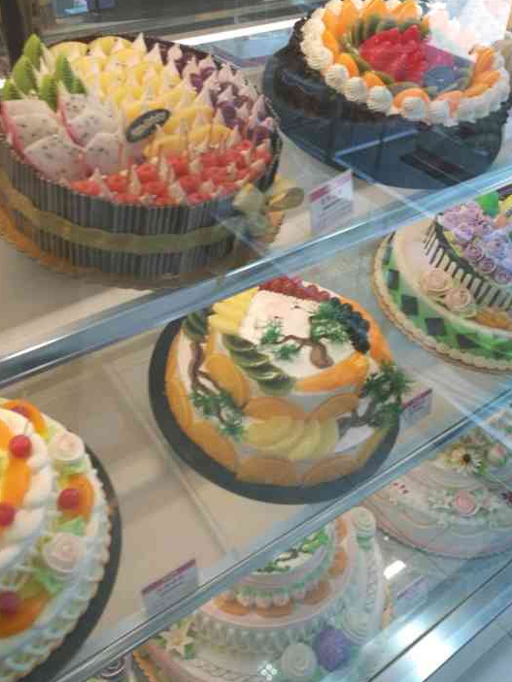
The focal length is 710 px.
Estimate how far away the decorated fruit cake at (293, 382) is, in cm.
97.1
